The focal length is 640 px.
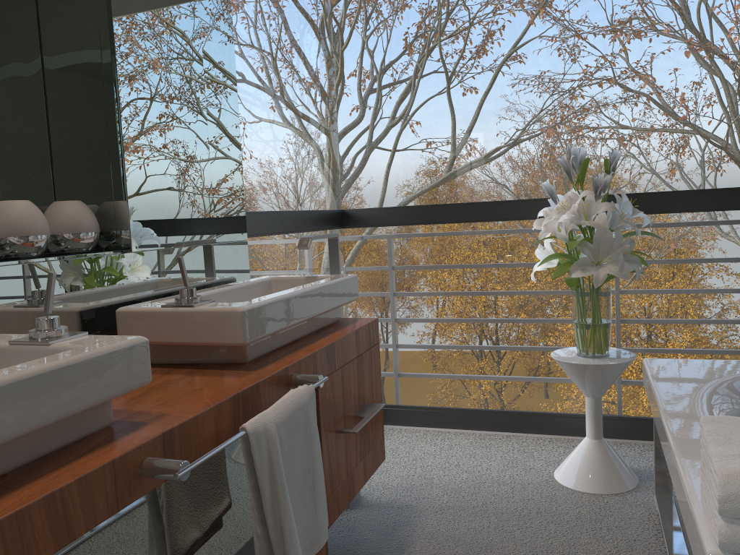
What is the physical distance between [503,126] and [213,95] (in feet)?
10.8

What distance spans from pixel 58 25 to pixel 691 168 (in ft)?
12.5

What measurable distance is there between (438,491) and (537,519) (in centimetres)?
40

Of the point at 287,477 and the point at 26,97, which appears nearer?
the point at 287,477

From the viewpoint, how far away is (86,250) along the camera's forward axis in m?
1.59

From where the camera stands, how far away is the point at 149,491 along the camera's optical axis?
1018 mm

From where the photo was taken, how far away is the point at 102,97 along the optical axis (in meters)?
1.63

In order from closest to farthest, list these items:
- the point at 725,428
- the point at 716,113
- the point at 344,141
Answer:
the point at 725,428
the point at 716,113
the point at 344,141

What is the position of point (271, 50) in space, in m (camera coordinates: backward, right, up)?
(-16.03, -2.47, 5.51)

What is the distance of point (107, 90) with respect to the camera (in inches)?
64.0

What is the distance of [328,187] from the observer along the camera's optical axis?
1491 centimetres

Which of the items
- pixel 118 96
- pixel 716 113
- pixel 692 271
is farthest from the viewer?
pixel 692 271

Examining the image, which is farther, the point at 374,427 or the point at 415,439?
the point at 415,439

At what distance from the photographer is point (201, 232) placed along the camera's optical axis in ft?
6.39

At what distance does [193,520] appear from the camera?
3.97ft

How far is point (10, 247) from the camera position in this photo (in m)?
1.39

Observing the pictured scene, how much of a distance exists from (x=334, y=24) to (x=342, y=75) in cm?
918

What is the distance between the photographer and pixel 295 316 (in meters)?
1.67

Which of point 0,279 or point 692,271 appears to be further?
point 692,271

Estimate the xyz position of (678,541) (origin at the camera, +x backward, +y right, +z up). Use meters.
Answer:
(-1.93, 0.93, -0.81)

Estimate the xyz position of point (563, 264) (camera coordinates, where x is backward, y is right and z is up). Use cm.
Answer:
(-227, 68, 2)

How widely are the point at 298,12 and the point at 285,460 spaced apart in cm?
436

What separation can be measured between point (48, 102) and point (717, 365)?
7.04 feet
